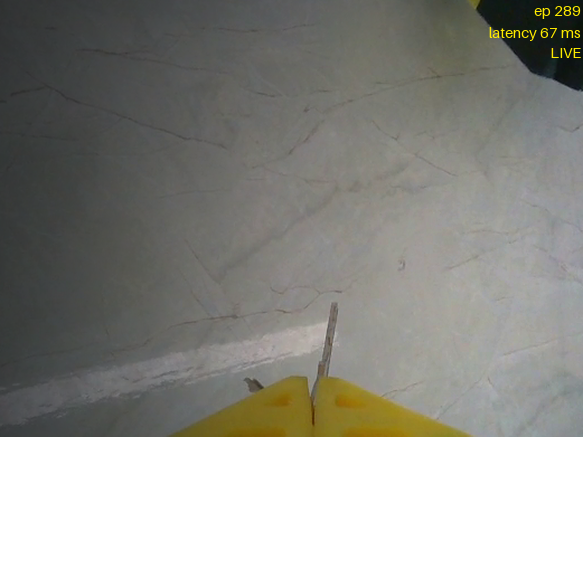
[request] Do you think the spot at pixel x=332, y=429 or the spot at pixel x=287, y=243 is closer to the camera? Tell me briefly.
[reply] The spot at pixel x=332, y=429 is nearer.
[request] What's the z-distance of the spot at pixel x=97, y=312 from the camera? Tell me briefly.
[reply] Close to 15.3 cm.
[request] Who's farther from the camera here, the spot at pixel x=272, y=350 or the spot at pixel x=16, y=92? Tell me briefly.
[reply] I'd go with the spot at pixel x=272, y=350.
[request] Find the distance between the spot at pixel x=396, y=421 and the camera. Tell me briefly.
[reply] About 7.0 cm.
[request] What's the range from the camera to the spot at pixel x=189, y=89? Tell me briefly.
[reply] I'd estimate 16.0 cm.
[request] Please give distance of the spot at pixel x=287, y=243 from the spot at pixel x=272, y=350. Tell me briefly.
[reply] Estimated: 4.7 cm.
